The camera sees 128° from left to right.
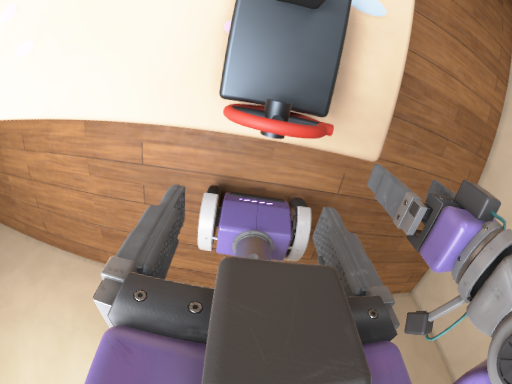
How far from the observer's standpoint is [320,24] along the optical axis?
27.3 cm

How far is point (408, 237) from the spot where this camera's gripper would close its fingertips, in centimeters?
14.3

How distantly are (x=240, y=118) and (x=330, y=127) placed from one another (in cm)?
13.5

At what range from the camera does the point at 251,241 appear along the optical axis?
0.977 m

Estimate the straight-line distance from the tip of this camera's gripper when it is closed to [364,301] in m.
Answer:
0.099

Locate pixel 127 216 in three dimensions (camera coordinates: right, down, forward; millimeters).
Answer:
(-902, 172, 1426)

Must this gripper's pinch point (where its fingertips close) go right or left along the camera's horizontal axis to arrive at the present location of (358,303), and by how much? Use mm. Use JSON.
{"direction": "right", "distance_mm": 39}

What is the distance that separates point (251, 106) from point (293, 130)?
0.130 m

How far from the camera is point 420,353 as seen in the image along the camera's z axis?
1271mm

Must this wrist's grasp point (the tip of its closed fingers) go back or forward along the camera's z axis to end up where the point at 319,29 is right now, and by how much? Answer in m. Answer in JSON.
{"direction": "forward", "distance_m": 0.119}

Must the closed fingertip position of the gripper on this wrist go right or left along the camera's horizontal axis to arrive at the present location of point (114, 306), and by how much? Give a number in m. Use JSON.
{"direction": "left", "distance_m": 0.040}

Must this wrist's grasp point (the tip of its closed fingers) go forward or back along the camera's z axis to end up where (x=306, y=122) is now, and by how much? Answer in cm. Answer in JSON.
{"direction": "forward", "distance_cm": 14.6}

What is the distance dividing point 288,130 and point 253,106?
0.130 meters

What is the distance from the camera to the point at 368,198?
1.377 meters

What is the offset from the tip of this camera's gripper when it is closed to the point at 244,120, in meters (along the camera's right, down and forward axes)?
(-0.011, -0.096, 0.092)

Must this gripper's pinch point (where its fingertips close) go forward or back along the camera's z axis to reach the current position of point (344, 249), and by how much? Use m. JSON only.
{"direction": "back", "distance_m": 0.042}

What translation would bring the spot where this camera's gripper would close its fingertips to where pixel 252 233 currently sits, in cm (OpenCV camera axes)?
(-1.4, 17.2, 86.0)

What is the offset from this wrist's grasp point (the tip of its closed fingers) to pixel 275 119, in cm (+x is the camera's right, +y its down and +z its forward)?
(2.5, -10.2, 10.6)

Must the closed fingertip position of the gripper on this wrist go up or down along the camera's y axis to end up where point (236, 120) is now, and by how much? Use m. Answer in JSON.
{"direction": "up", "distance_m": 0.099}

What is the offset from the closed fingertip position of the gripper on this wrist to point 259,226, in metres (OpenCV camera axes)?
(0.018, 0.145, 0.895)
